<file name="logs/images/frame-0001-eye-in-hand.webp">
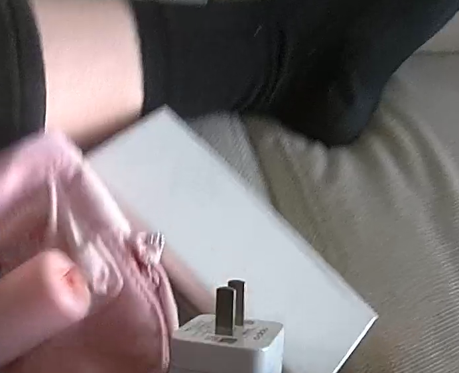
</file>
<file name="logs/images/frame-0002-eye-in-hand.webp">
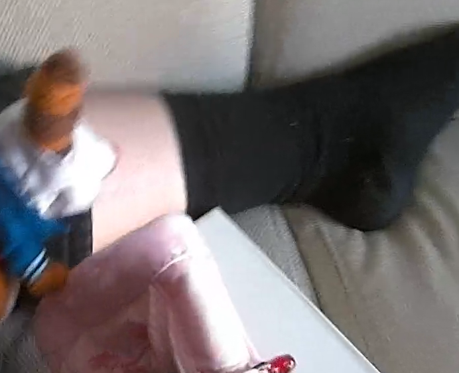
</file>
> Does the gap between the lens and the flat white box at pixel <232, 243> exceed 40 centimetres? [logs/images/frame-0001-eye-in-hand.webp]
no
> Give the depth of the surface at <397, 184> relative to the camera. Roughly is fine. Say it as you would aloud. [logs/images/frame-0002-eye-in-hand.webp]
twenty-eight centimetres
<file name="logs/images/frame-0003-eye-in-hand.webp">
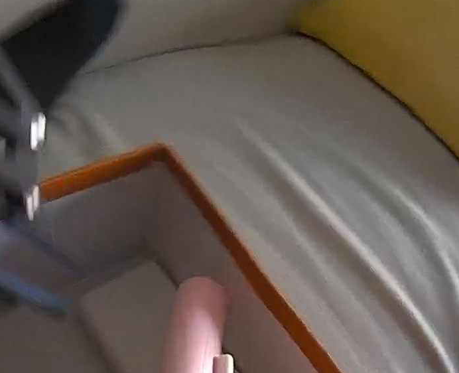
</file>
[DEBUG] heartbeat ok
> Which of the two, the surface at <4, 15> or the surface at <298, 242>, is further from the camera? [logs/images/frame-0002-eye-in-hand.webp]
the surface at <298, 242>
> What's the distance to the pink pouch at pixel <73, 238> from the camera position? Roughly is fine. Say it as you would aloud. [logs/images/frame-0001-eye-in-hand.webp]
sixteen centimetres
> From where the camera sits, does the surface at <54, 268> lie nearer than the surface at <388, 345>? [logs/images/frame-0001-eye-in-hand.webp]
yes
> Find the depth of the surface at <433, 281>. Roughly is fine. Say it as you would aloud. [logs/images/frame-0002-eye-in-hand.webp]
twenty-seven centimetres
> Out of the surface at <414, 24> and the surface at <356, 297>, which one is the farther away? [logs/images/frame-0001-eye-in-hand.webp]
the surface at <414, 24>
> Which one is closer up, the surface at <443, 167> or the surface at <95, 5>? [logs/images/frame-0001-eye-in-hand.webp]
the surface at <95, 5>
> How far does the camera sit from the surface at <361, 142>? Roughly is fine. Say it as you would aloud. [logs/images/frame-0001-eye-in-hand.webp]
twenty-seven centimetres
